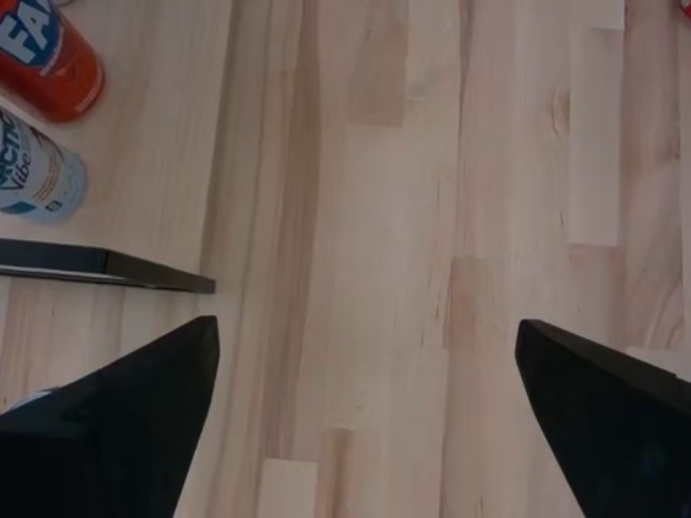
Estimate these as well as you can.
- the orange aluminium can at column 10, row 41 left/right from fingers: 7.5 inches to the left.
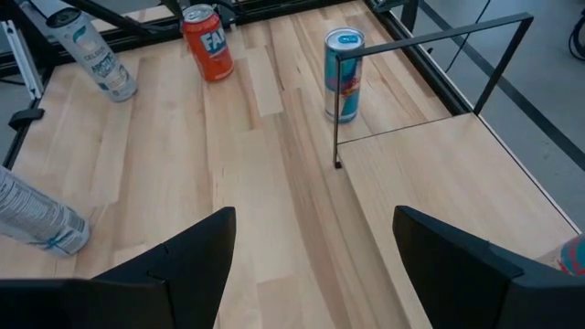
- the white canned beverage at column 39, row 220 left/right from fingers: 11.6 inches to the left.
